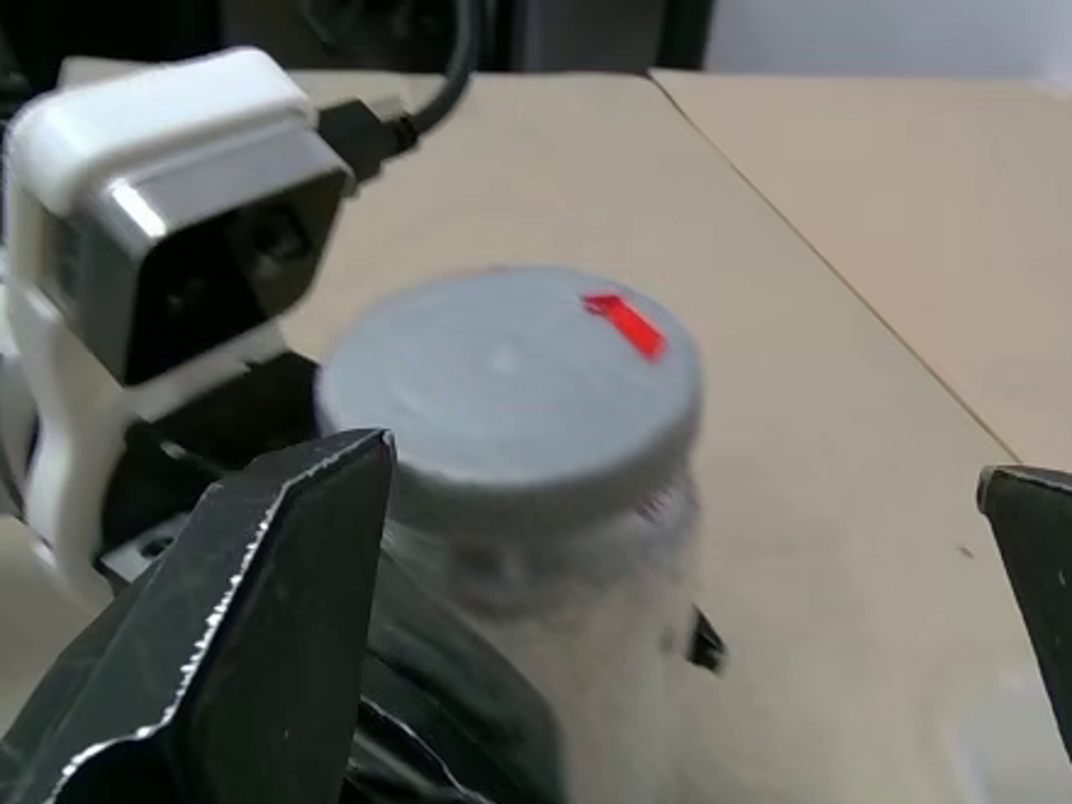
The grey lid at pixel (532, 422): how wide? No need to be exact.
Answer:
About 5 centimetres
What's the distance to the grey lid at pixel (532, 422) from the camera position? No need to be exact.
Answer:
About 13 centimetres
